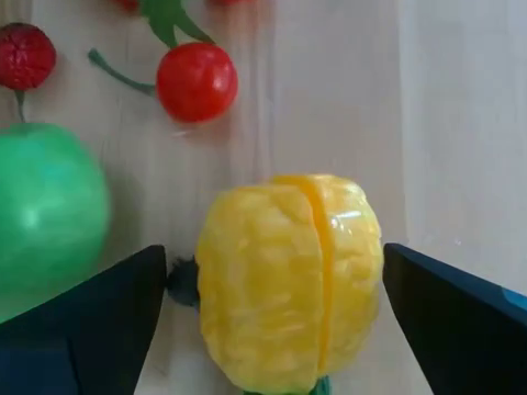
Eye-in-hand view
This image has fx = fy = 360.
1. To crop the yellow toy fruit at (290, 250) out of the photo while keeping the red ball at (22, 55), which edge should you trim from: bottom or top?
bottom
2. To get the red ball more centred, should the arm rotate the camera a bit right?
no
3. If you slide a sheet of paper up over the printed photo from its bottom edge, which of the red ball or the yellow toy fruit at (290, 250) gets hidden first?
the yellow toy fruit
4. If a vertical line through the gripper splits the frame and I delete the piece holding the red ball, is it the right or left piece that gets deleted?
left
